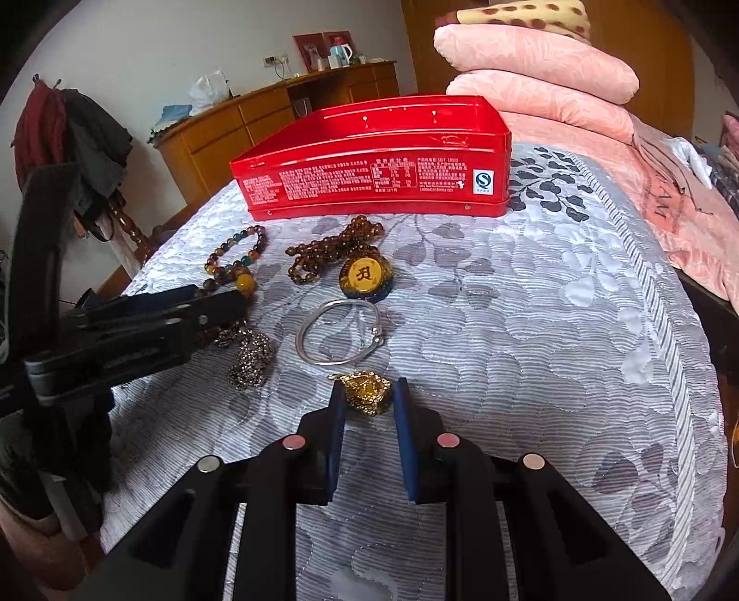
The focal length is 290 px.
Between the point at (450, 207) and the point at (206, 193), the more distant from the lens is the point at (206, 193).
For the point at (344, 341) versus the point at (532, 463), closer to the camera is the point at (532, 463).
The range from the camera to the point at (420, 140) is 0.168 metres.
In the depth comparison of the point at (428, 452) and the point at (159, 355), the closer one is the point at (428, 452).
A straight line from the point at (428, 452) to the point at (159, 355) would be 0.114 metres long.
